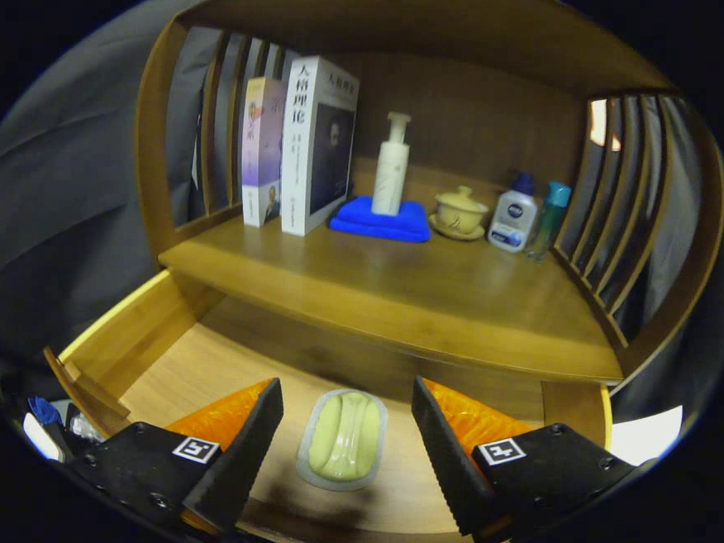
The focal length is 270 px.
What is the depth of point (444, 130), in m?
0.377
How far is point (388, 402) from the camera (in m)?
0.258
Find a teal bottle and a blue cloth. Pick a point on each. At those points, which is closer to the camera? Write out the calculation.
Teal bottle: pixel (552, 213), depth ≈ 29.6 cm
Blue cloth: pixel (402, 227), depth ≈ 34.5 cm
Compare the depths: 29.6 < 34.5
Closer: teal bottle
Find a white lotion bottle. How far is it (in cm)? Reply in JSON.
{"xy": [391, 173], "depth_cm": 35.7}
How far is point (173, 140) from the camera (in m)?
0.558
